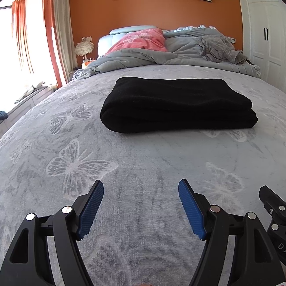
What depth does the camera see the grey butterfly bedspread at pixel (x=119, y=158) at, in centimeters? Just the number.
18.3
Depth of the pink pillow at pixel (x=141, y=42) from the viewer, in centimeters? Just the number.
94.7
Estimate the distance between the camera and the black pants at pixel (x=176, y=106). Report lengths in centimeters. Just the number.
19.9
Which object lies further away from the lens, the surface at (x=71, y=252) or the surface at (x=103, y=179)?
surface at (x=103, y=179)
